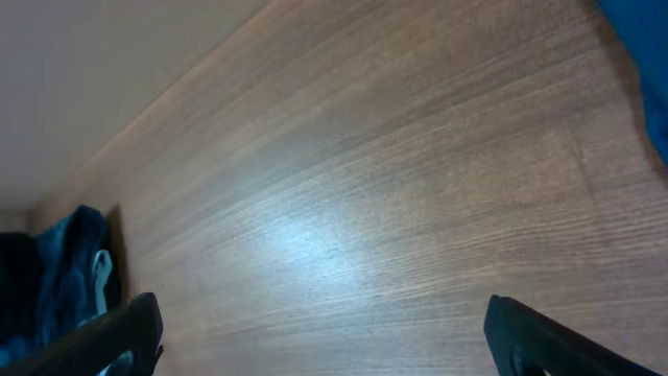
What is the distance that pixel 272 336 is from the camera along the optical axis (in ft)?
1.25

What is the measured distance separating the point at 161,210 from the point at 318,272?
12.16 inches

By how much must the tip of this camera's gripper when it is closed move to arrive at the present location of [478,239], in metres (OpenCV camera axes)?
(0.120, 0.008, 0.179)

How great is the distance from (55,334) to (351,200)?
507mm

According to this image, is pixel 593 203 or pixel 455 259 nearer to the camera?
pixel 593 203

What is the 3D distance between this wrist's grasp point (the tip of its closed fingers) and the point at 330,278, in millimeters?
259

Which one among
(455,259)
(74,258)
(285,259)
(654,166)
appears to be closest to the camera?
(654,166)

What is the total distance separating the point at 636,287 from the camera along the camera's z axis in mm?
219

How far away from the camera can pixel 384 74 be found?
1.094 ft

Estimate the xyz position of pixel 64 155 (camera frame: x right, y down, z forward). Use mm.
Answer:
(-523, -63, 657)

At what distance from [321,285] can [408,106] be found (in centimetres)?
19.9

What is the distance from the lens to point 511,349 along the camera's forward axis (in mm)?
84

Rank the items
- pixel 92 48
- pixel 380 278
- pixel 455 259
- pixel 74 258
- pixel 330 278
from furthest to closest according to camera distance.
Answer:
pixel 74 258 → pixel 92 48 → pixel 330 278 → pixel 380 278 → pixel 455 259

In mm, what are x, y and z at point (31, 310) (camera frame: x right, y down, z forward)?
(-445, 184, 500)

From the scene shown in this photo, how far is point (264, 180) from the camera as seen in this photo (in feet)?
1.34

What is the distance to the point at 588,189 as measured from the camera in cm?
23.8

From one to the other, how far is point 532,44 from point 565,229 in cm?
14.5

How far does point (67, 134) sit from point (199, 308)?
0.41 meters

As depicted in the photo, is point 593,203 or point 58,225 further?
point 58,225

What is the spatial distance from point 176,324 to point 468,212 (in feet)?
1.40

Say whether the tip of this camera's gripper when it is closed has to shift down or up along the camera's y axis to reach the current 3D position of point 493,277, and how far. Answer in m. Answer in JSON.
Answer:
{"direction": "down", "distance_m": 0.036}

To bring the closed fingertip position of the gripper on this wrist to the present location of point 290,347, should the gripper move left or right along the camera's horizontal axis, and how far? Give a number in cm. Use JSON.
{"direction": "left", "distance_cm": 4.3}

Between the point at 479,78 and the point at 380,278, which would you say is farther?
the point at 380,278

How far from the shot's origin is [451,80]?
0.30m

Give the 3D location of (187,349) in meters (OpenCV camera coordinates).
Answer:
(-0.198, 0.224, 0.464)

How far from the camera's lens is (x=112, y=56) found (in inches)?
17.86

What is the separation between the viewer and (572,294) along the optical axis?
0.24 metres
